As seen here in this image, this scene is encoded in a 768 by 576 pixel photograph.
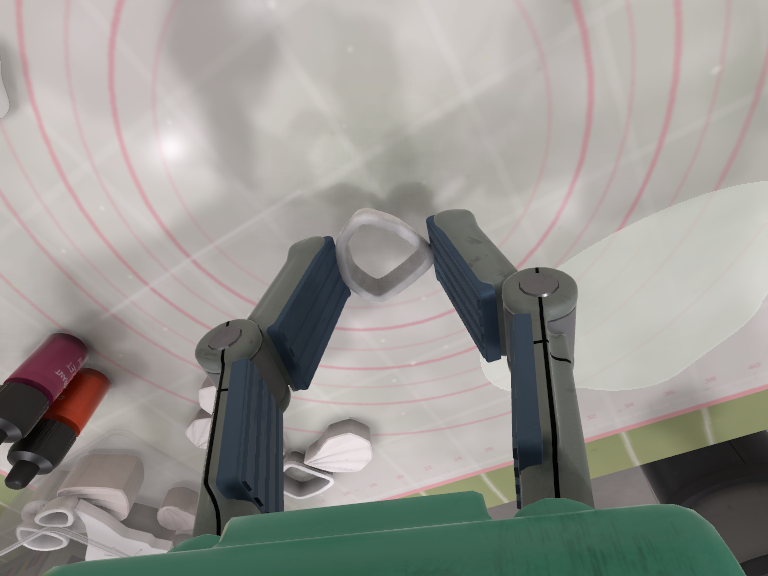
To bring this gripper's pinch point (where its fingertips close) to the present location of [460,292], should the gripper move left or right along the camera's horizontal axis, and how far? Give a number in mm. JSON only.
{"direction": "right", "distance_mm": 19}

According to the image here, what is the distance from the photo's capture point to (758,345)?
20.4cm

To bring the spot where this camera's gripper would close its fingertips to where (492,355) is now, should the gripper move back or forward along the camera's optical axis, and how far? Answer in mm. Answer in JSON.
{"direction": "back", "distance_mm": 24}

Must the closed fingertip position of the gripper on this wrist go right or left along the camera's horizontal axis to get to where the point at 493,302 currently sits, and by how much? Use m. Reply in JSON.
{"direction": "right", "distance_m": 0.023}

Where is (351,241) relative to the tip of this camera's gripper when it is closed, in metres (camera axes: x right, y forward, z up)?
(-0.014, 0.046, 0.015)

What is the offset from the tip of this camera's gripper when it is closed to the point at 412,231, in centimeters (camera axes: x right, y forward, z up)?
(0.8, -0.1, 1.2)

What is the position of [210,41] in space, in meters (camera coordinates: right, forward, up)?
(-0.053, 0.132, 0.076)

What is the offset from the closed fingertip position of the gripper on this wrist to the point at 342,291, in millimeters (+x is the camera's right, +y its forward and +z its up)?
(-14, 9, -5)

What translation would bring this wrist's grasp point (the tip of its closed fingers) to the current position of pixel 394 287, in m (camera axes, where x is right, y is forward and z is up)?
(0.003, 0.010, -0.004)

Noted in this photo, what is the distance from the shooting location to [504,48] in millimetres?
133

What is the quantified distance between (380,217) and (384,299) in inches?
1.14

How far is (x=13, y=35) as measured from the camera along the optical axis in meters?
0.13

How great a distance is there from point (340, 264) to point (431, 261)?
28 millimetres

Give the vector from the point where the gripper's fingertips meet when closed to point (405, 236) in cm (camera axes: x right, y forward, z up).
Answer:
(0.6, -0.1, 1.1)

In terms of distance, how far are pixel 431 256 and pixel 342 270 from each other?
0.090ft

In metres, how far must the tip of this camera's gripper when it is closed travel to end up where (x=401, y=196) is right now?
0.05

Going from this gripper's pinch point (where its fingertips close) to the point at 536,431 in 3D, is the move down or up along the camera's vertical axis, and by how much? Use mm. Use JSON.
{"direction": "down", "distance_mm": 25}

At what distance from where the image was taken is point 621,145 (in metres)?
0.15

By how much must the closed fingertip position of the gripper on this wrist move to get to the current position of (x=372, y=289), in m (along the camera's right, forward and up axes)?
(-0.004, 0.013, -0.005)

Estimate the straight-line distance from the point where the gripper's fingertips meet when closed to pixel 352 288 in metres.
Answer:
0.01
